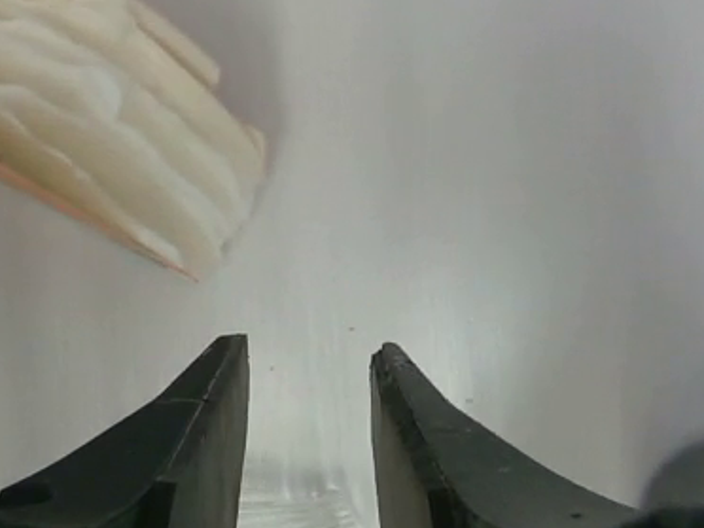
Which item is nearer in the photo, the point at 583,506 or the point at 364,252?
the point at 583,506

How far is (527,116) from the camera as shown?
365 millimetres

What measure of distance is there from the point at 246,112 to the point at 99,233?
86 mm

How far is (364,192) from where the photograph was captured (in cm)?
34.8

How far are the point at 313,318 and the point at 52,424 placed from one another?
0.416ft

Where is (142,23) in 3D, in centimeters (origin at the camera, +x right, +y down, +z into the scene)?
(-6.7, -7.6, 23.1)

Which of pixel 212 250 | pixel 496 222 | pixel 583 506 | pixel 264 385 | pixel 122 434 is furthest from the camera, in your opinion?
pixel 496 222

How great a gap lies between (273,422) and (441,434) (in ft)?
0.841

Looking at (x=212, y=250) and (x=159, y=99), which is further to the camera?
(x=212, y=250)

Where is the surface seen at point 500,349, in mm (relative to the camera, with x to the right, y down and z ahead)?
(72, 41, 366)

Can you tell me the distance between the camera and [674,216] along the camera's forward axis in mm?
384

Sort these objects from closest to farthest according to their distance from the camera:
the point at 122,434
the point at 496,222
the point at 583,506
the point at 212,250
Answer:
1. the point at 583,506
2. the point at 122,434
3. the point at 212,250
4. the point at 496,222

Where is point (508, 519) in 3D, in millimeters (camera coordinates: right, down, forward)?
(14, 23, 67)

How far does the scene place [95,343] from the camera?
1.061 ft

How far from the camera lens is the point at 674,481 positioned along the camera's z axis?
1.276 feet

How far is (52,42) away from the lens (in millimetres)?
215

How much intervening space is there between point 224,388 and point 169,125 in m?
0.152

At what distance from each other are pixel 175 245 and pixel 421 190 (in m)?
0.131

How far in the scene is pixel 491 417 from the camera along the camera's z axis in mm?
366

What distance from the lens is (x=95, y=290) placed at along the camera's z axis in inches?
12.70

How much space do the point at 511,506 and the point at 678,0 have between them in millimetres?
376

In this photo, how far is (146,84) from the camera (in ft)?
0.771

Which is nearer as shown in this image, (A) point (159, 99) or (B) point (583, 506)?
(B) point (583, 506)
